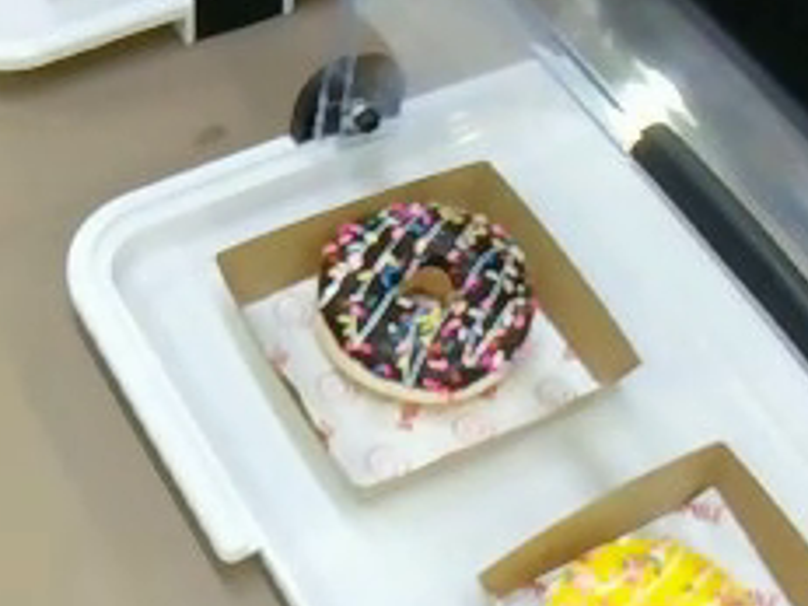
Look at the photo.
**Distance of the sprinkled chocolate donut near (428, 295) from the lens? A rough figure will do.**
53 centimeters

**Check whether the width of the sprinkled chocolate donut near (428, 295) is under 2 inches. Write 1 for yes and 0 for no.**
0

